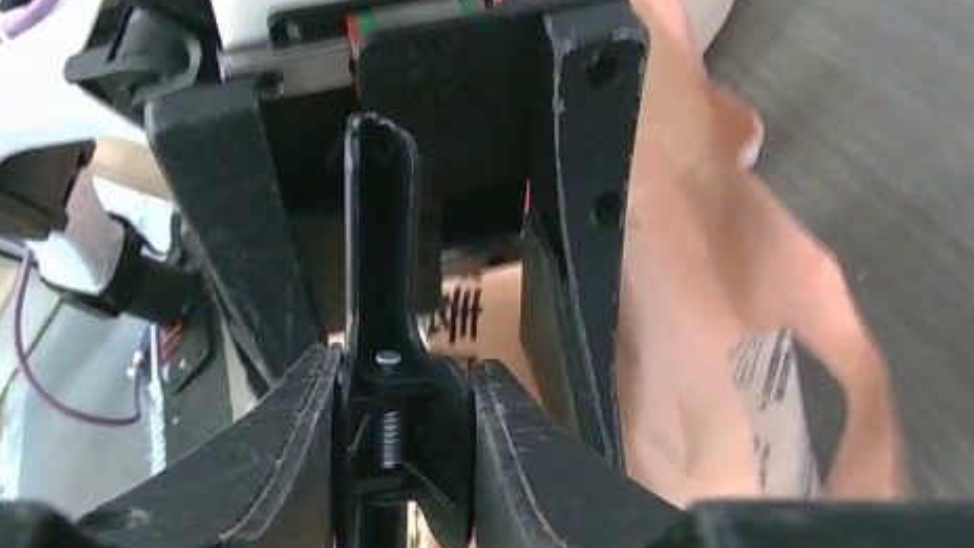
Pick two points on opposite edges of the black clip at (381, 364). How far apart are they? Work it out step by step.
Actual size ≈ 1.9 cm
Edge pixels: (341, 364), (454, 364)
Size in the image = 454 − 341 = 113 px
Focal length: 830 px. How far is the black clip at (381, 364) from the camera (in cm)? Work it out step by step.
Depth = focal length × actual size / size in the image = 830 × 1.9 / 113 = 14.0 cm
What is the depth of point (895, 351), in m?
0.318
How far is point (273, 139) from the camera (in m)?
0.186
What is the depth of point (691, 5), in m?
0.412
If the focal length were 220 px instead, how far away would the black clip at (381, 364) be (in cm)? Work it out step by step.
Depth = focal length × actual size / size in the image = 220 × 1.9 / 113 = 3.7 cm
